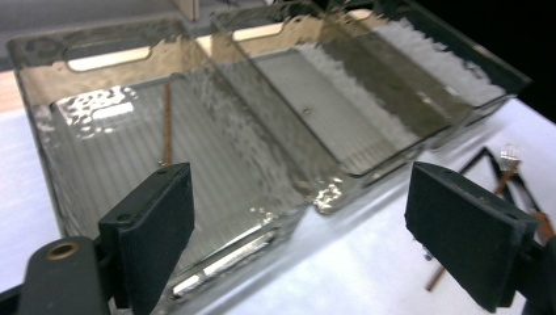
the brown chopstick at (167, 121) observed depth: 31.4 cm
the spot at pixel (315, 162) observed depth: 25.6 cm
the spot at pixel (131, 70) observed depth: 33.1 cm
